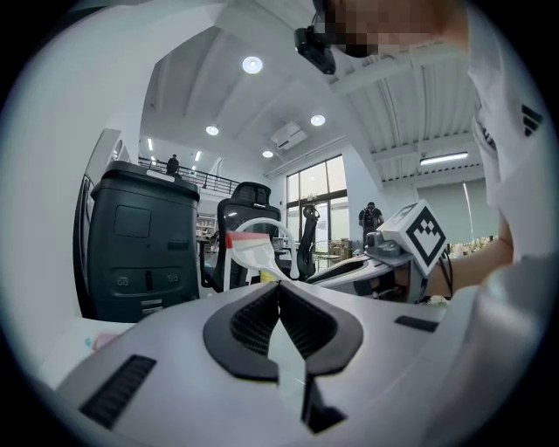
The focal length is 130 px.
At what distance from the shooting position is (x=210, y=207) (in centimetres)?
517.3

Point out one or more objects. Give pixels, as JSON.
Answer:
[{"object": "squeegee", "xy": [249, 249]}]

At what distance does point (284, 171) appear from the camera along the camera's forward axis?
256.82 inches

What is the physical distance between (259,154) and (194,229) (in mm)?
6354

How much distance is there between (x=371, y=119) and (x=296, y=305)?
2.55 meters

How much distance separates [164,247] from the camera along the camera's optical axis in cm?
48.1

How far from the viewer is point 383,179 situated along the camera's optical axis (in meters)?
3.17

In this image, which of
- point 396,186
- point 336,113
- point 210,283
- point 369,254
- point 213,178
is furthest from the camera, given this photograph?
point 213,178

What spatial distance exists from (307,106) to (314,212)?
4.03 m

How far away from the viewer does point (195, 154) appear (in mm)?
4774

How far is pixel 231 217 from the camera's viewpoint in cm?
80.4

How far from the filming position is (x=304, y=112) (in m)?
3.50

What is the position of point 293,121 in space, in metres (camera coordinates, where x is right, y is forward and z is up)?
(0.519, 3.946, 3.549)

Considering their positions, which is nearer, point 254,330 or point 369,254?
point 254,330

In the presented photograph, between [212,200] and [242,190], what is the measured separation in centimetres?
507.9

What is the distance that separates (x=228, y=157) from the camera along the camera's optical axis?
17.220 feet

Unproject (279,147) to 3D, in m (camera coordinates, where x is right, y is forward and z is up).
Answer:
(0.034, 5.346, 3.294)

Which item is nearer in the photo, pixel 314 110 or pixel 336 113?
pixel 336 113
